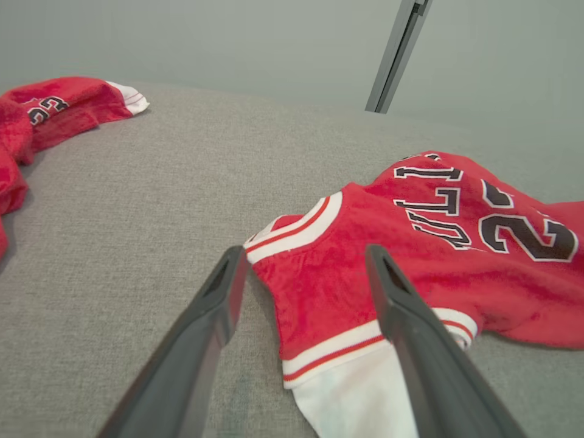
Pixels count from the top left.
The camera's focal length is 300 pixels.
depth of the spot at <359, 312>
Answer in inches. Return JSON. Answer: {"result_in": 7.0}
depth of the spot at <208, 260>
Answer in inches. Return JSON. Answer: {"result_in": 8.4}
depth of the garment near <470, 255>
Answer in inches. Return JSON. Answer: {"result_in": 8.2}
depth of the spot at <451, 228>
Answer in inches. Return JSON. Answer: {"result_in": 10.1}
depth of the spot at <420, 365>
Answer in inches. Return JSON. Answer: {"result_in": 2.4}
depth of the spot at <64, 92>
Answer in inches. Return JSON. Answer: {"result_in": 11.1}
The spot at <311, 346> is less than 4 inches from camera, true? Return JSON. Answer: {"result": false}
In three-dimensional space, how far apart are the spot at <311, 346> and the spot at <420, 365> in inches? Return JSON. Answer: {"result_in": 4.3}
